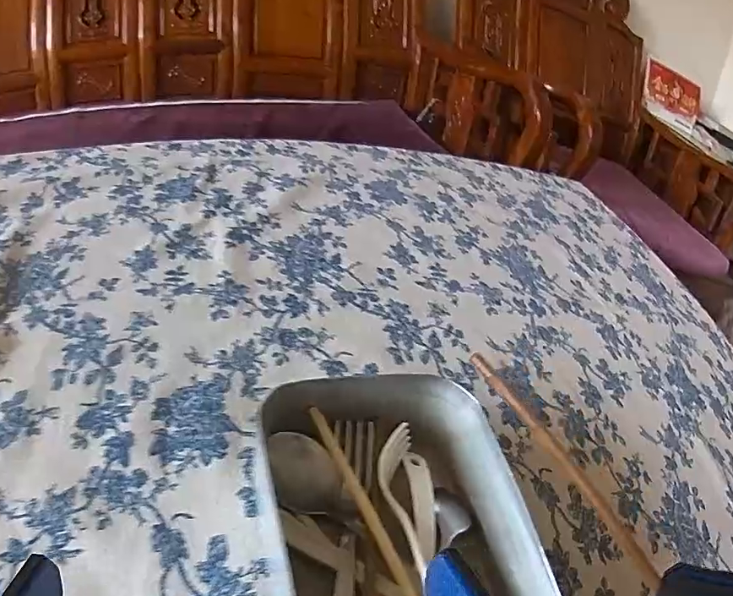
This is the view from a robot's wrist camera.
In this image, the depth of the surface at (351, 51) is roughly 1237 millimeters.
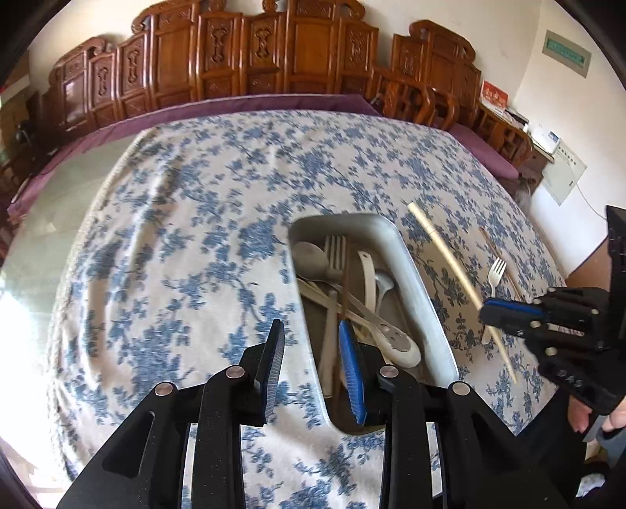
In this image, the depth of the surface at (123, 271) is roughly 240 millimeters.
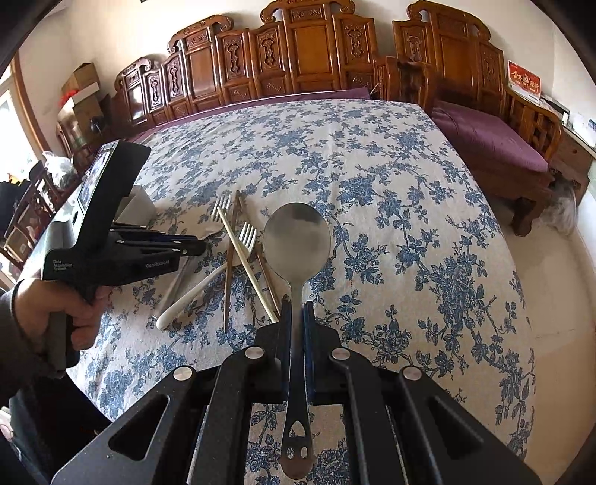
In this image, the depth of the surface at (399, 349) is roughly 160 millimeters.
